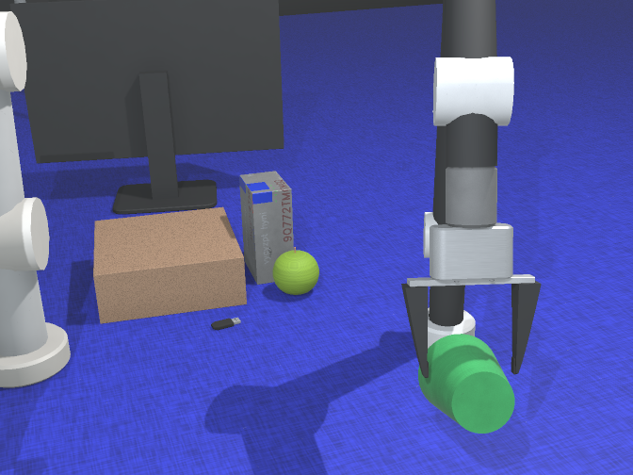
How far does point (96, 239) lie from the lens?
4.255ft

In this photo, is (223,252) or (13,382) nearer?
(13,382)

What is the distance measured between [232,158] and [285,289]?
793 millimetres

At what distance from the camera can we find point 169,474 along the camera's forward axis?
2.889 ft

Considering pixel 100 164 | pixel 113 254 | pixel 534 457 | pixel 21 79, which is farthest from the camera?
pixel 100 164

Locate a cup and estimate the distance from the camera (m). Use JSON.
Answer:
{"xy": [467, 384], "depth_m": 0.734}

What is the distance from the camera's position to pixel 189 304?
122.8cm

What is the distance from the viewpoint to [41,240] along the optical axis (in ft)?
3.399

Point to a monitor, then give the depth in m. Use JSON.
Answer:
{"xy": [153, 87], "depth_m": 1.594}

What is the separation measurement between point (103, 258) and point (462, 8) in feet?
2.327

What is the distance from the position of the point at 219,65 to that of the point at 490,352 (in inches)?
40.02

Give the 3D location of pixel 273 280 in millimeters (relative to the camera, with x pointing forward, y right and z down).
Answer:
(1323, -72, 72)

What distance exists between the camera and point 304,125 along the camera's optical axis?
2.258 meters

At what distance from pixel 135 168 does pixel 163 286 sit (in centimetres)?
79.0

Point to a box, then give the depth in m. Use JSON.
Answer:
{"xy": [265, 221], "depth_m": 1.279}

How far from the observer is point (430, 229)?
760 millimetres

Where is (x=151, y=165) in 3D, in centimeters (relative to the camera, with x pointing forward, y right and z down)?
(165.6, -35.0, -15.3)

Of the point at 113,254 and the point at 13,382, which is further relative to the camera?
the point at 113,254

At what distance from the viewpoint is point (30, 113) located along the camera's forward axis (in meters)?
1.607

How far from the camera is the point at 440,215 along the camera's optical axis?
1.042 metres
